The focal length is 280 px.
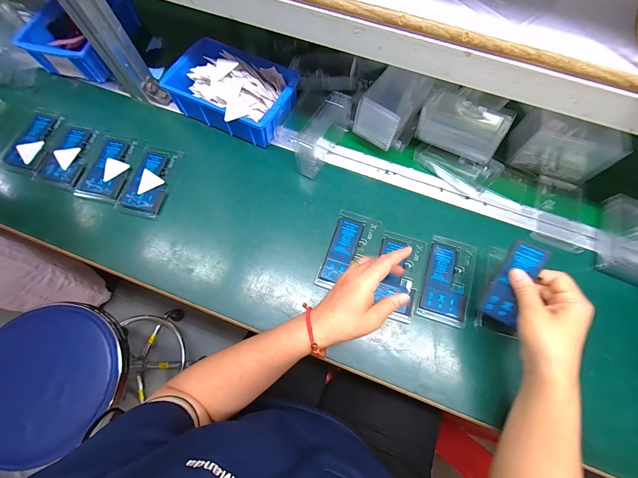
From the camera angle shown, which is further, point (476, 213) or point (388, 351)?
point (476, 213)

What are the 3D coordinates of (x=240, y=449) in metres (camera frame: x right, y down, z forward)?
(-0.069, 0.186, 0.252)

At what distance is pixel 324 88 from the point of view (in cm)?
52.5

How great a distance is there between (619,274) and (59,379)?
104.9 cm

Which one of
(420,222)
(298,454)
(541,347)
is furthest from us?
(420,222)

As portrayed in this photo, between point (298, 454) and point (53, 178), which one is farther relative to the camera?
point (53, 178)

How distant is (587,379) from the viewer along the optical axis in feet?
1.336

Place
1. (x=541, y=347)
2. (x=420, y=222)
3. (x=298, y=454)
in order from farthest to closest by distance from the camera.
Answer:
(x=420, y=222)
(x=541, y=347)
(x=298, y=454)

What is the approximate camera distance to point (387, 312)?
34.3cm

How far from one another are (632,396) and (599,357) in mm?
54

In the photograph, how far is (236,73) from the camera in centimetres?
45.5

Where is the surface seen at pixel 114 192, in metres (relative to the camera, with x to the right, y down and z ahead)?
(-0.334, -0.076, 0.465)

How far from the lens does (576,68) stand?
0.279 meters

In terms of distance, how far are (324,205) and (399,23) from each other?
25.1cm

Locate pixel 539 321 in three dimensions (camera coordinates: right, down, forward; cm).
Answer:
(24.3, 9.1, 31.4)

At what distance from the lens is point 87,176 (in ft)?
1.569

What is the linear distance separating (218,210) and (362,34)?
0.319 metres

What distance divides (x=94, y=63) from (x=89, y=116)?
0.307 feet

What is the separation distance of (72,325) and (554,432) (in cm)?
83.9

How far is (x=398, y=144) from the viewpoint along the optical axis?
0.500 meters

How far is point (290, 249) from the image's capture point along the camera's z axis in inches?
17.43

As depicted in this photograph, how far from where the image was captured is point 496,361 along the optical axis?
39.0 cm

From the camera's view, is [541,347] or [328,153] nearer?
[541,347]
